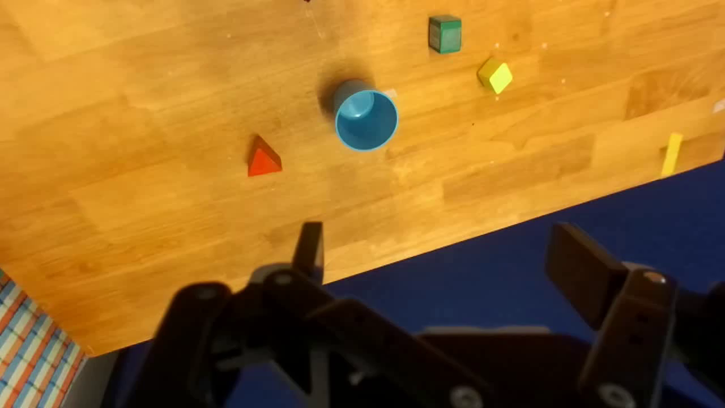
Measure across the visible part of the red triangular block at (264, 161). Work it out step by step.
Real size: about 4.8 cm
Opposite edges: (264, 140), (264, 174)
Size in pixels = 174 - 140 = 34 px
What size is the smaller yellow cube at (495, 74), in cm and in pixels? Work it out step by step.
Real size: about 4.4 cm
Opposite edges: (483, 64), (507, 85)
Size in pixels = sqrt((507 - 483)^2 + (85 - 64)^2) = 32 px
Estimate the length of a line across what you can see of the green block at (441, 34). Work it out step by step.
Real size: about 4.2 cm
Opposite edges: (428, 34), (461, 34)
Size in pixels = 461 - 428 = 33 px
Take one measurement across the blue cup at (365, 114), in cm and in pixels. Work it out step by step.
Real size: about 8.6 cm
Opposite edges: (365, 83), (365, 151)
Size in pixels = 151 - 83 = 68 px
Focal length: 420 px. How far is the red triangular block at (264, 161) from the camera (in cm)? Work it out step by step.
Distance from the camera = focal length * real size / size in pixels = 420 * 4.8 / 34 = 59.3 cm
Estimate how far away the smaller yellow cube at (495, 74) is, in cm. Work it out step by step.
Distance from the camera = focal length * real size / size in pixels = 420 * 4.4 / 32 = 57.8 cm
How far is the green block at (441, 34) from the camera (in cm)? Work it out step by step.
Distance from the camera = focal length * real size / size in pixels = 420 * 4.2 / 33 = 53.5 cm
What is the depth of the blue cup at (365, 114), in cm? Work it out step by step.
Distance from the camera = focal length * real size / size in pixels = 420 * 8.6 / 68 = 53.1 cm
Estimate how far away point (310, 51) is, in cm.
52.6
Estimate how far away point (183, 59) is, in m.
0.502
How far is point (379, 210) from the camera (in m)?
0.669
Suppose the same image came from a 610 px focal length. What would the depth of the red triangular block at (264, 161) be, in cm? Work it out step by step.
Distance from the camera = focal length * real size / size in pixels = 610 * 4.8 / 34 = 86.1 cm
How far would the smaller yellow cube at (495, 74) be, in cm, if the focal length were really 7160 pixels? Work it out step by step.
Distance from the camera = focal length * real size / size in pixels = 7160 * 4.4 / 32 = 984.5 cm
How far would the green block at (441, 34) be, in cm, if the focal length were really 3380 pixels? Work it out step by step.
Distance from the camera = focal length * real size / size in pixels = 3380 * 4.2 / 33 = 430.2 cm
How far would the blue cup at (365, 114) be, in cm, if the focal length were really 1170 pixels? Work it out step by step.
Distance from the camera = focal length * real size / size in pixels = 1170 * 8.6 / 68 = 148.0 cm
